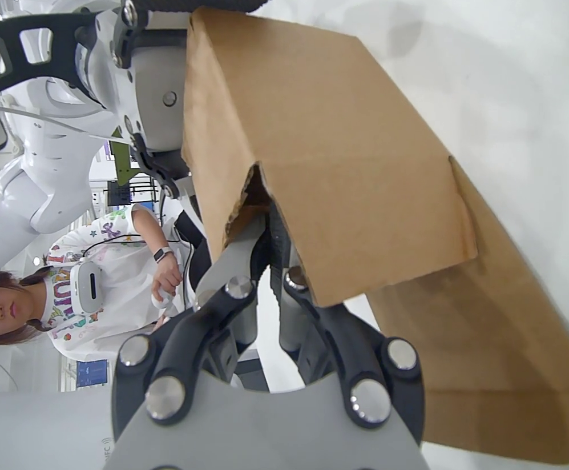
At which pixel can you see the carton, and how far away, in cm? [333, 148], 8.2 cm
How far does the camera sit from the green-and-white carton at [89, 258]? This image doesn't seem to have a green-and-white carton in it.
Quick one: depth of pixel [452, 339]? I'd say 11.3 cm.
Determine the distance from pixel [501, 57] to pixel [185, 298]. They're about 93.3 cm apart.
